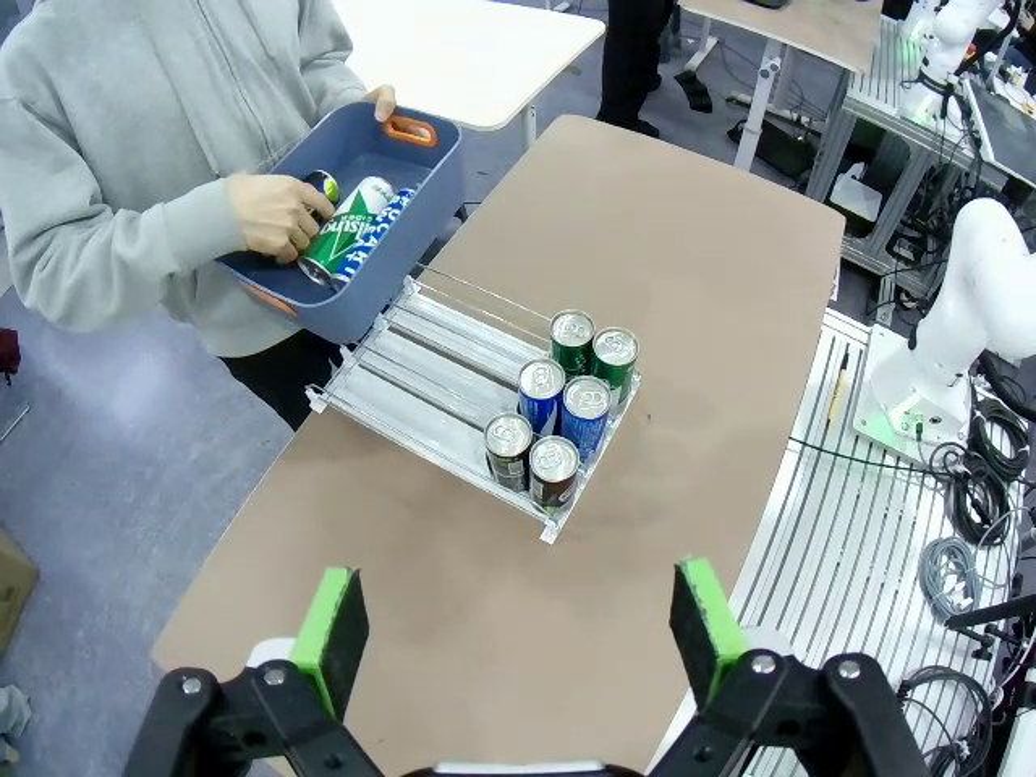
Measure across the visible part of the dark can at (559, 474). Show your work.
Real size ≈ 4.8 cm
Edges: (530, 474), (577, 474)
Apparent size = 577 − 530 = 47 px
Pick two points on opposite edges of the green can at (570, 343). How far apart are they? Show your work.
Real size ≈ 4.5 cm
Edges: (551, 343), (591, 343)
Apparent size = 591 − 551 = 40 px
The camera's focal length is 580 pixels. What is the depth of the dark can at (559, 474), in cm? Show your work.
Depth = focal length × real size ÷ apparent size = 580 × 4.8 ÷ 47 = 59.2 cm
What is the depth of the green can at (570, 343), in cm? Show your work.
Depth = focal length × real size ÷ apparent size = 580 × 4.5 ÷ 40 = 65.2 cm
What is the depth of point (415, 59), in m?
1.242
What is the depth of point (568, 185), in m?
0.976
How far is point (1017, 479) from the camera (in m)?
0.800
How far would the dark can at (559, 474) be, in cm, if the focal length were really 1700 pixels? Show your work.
Depth = focal length × real size ÷ apparent size = 1700 × 4.8 ÷ 47 = 173.6 cm
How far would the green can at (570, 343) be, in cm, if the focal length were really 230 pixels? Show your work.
Depth = focal length × real size ÷ apparent size = 230 × 4.5 ÷ 40 = 25.9 cm
